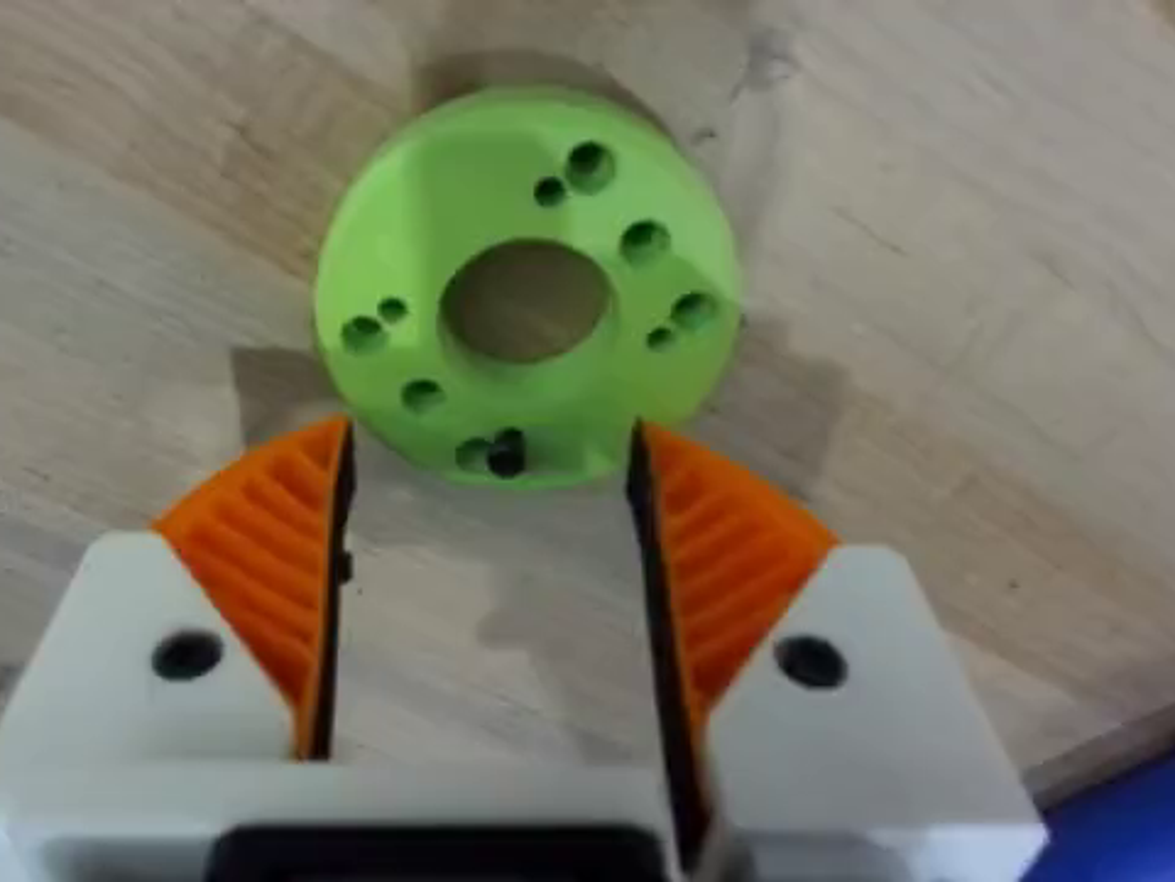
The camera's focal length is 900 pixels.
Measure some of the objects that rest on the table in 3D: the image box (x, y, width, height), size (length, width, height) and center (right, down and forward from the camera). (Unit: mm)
- green round disc: [316, 88, 426, 400], [85, 84, 20], [-14, -31, 192] mm

